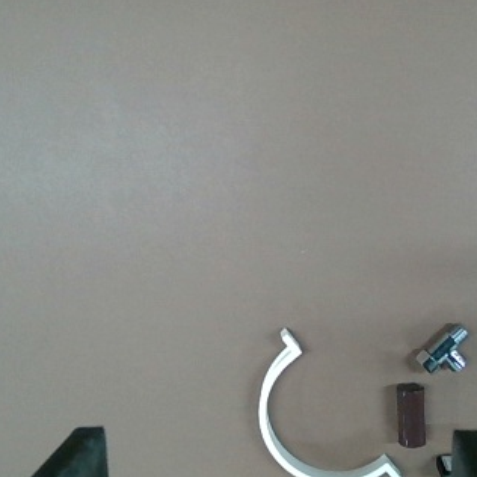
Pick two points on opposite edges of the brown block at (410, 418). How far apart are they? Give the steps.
Real size ≈ 6.7 cm
Edges: (409, 384), (412, 447)
Apparent size = sqrt((412 - 409)^2 + (447 - 384)^2) = 63 px
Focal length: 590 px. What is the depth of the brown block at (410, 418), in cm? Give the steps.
Depth = focal length * real size / apparent size = 590 * 6.7 / 63 = 62.7 cm
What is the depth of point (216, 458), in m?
0.63
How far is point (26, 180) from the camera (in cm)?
60.0
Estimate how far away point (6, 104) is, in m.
0.59
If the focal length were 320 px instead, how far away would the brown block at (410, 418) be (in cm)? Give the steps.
Depth = focal length * real size / apparent size = 320 * 6.7 / 63 = 34.0 cm
